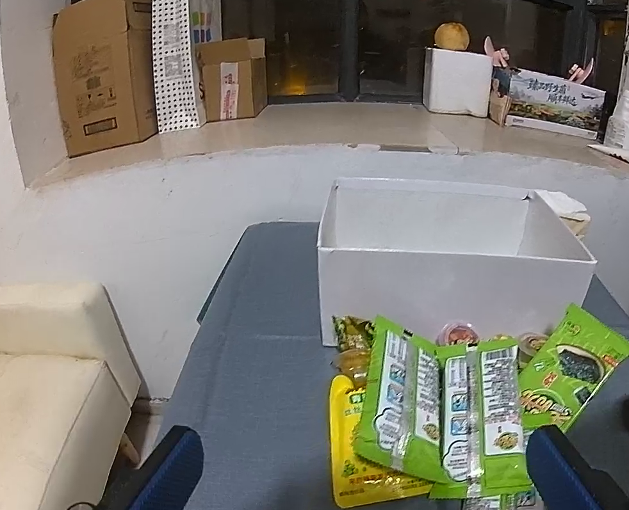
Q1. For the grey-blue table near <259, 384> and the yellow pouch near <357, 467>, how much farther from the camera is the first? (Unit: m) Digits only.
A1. 0.103

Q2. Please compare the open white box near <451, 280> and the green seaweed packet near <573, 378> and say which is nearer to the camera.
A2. green seaweed packet

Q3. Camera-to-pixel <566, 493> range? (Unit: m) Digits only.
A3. 0.066

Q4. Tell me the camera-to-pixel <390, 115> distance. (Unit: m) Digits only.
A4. 0.928

